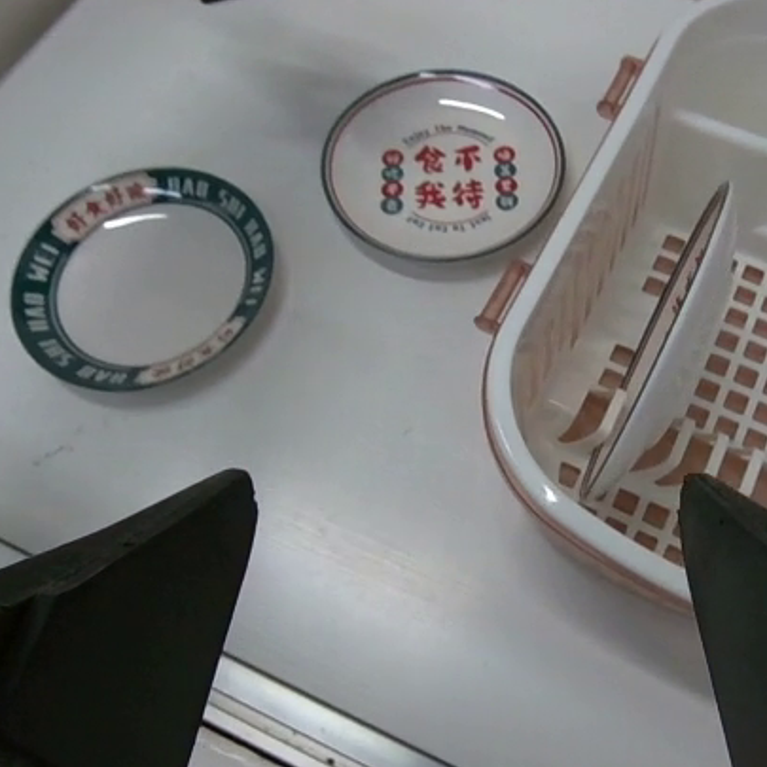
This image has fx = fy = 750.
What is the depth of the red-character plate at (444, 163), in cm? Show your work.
Actual size ≈ 19.9 cm
Edges: (322, 165), (563, 165)
Size in the image = 563 − 322 = 241 px
Depth = focal length × actual size ÷ size in the image = 750 × 19.9 ÷ 241 = 61.9 cm
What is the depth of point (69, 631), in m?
0.086
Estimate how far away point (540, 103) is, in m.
0.659
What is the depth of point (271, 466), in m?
0.525
